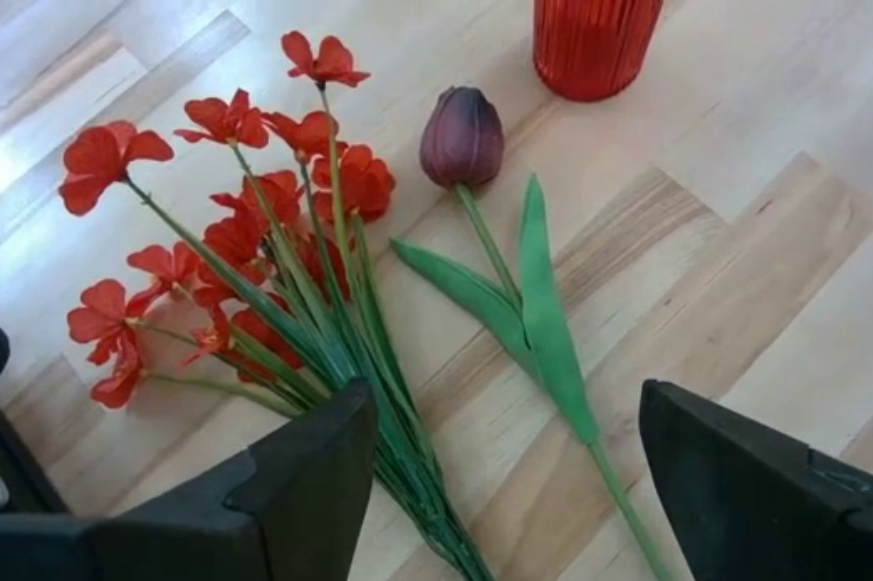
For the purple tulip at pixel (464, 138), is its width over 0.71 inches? yes
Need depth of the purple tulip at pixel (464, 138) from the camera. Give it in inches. Depth: 8.7 inches.
